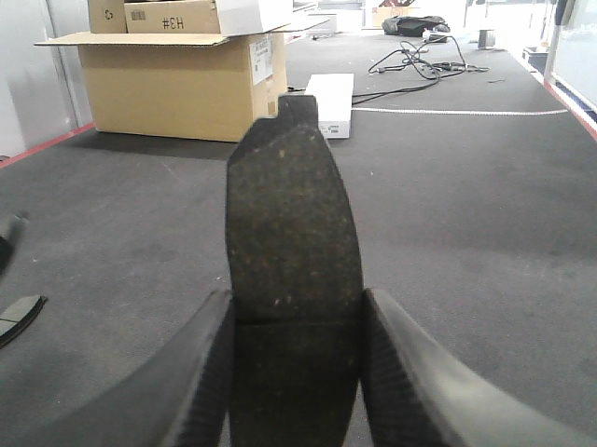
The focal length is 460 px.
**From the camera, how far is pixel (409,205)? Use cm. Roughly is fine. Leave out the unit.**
78

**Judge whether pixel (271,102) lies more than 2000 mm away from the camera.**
no

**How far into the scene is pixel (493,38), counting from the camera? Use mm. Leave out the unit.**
2260

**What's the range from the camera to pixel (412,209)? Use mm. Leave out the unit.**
767

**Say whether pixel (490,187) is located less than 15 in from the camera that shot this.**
no

